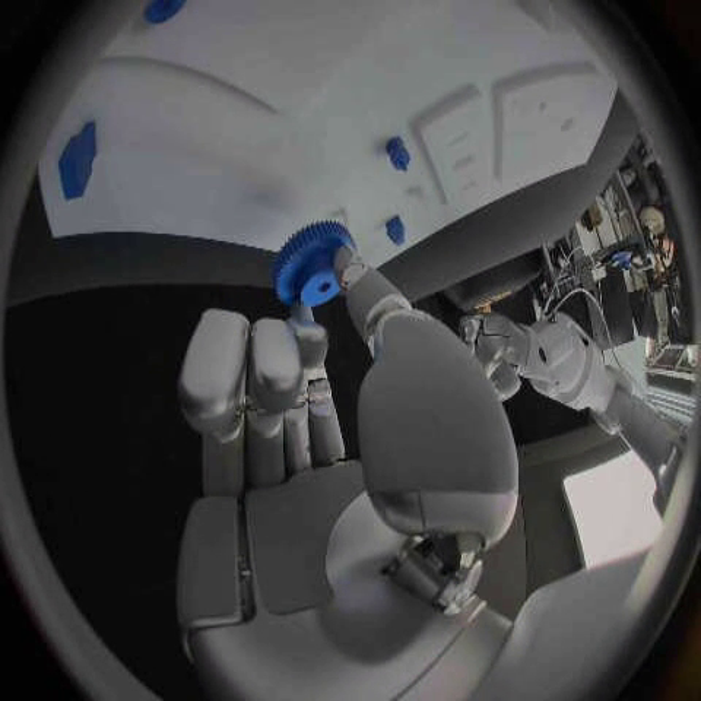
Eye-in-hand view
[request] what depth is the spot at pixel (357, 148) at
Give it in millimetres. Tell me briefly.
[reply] Estimated at 108 millimetres.
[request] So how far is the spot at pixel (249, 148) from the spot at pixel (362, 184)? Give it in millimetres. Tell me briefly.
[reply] Close to 94 millimetres.
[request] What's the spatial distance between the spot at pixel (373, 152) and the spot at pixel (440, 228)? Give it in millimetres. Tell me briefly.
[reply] Just about 168 millimetres.
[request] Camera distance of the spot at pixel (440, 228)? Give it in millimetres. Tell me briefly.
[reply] 236 millimetres.
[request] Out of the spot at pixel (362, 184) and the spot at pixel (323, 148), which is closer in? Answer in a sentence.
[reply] The spot at pixel (323, 148) is closest.
